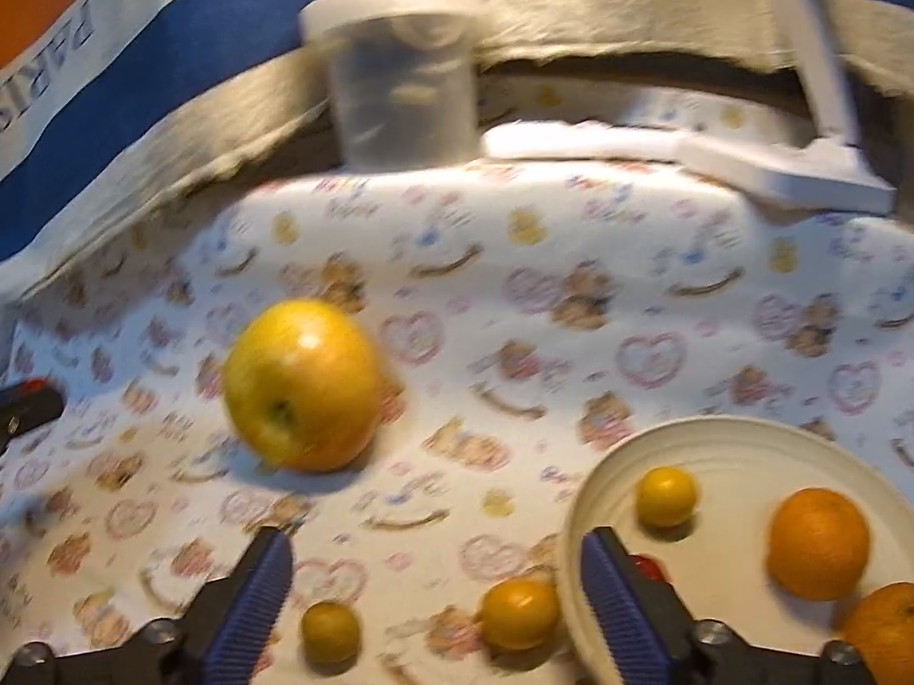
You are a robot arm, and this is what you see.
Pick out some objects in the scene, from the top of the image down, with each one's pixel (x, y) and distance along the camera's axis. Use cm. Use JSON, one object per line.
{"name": "large yellow apple", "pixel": [304, 385], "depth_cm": 22.3}
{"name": "small yellow fruit", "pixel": [667, 497], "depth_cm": 19.3}
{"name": "orange fruit", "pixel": [819, 544], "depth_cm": 13.7}
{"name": "small yellow fruit", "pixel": [515, 614], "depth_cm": 15.7}
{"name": "small yellow fruit", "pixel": [331, 631], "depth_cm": 15.9}

